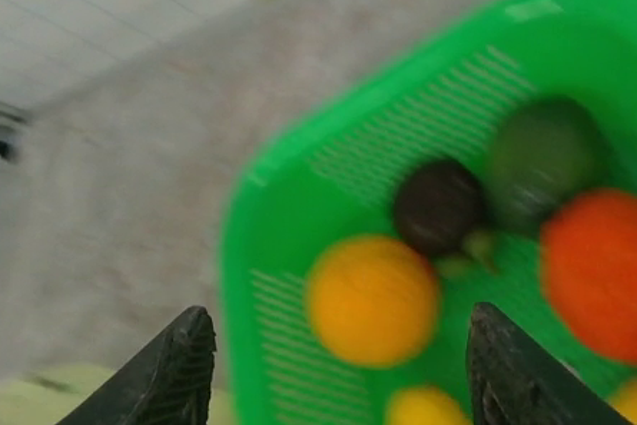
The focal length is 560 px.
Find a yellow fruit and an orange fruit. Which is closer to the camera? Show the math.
Yellow fruit: at (371, 288), depth ≈ 29.8 cm
Orange fruit: at (631, 279), depth ≈ 22.2 cm
Compare the depths: 22.2 < 29.8
Closer: orange fruit
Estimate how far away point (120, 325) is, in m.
0.524
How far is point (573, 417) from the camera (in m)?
0.059
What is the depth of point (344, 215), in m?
0.370
